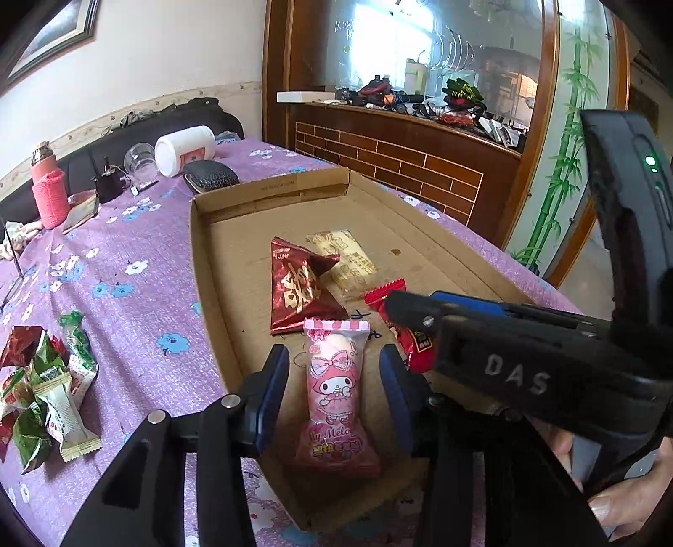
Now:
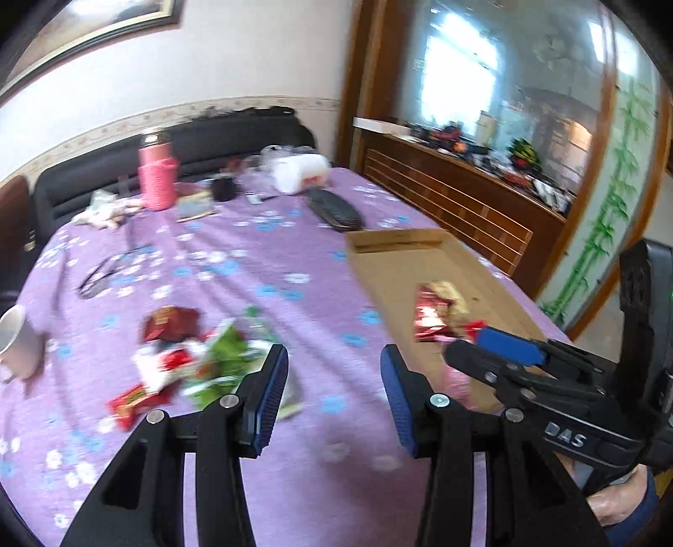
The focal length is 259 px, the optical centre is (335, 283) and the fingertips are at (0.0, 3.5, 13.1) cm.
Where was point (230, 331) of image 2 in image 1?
[43, 348]
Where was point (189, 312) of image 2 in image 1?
[31, 330]
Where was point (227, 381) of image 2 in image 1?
[34, 408]
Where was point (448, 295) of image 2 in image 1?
[336, 249]
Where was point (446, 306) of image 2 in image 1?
[317, 267]
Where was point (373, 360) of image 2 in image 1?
[194, 374]
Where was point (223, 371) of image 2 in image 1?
[34, 396]
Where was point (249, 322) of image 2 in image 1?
[67, 334]
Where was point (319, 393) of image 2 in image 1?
[116, 427]
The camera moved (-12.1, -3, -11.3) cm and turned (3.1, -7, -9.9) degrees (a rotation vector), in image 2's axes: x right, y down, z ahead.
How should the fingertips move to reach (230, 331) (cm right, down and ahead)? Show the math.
Match in image 1: (43, 348)
Lens distortion: too large to triangulate
Depth by eye ~ 23.7 cm
Right of the camera ~ -10.3 cm
Down from the camera ~ 4.8 cm
From the fingertips = (right, down, depth) - fingertips = (-10.3, 4.8, 23.7) - (0.0, 3.5, 13.1) = (-10.3, 1.3, 10.6) cm
Would the fingertips close on that exact spot? no
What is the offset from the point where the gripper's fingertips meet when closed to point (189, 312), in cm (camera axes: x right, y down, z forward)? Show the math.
Match in image 1: (31, 330)
Lens distortion: too large to triangulate
Depth by eye ~ 25.4 cm
Right of the camera ~ -16.2 cm
Down from the camera ~ 3.2 cm
From the fingertips = (right, down, depth) - fingertips = (-16.2, 3.2, 25.4) - (0.0, 3.5, 13.1) = (-16.2, -0.3, 12.3) cm
Would the fingertips close on that exact spot? no
